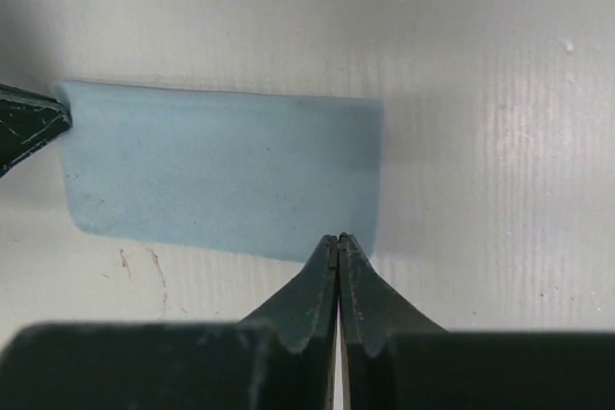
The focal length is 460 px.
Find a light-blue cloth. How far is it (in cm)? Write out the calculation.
Pixel: (257, 174)
Edges: (210, 246), (219, 93)
Apparent size = √((219 − 210)² + (246 − 93)²) = 153 px
True size ≈ 6.7 cm
Depth = focal length × true size / apparent size = 460 × 6.7 / 153 = 20.1 cm
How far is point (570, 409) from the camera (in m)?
0.03
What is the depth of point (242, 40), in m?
0.18
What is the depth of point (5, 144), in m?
0.17
